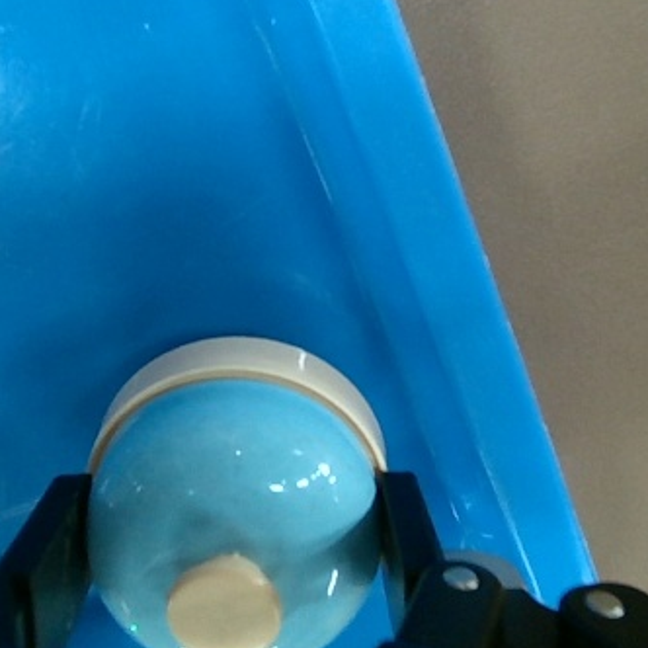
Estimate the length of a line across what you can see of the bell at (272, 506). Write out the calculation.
True size ≈ 5.3 cm
Opposite edges: (89, 503), (376, 509)
Size in the image = sqrt((376 - 89)^2 + (509 - 503)^2) = 287 px
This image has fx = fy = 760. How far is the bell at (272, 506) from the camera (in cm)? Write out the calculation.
Depth = focal length * true size / size in the image = 760 * 5.3 / 287 = 14.0 cm
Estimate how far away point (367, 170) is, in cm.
13.5
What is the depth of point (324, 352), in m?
0.176
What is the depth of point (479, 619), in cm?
10.3
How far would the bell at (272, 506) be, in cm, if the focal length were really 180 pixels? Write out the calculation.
Depth = focal length * true size / size in the image = 180 * 5.3 / 287 = 3.3 cm
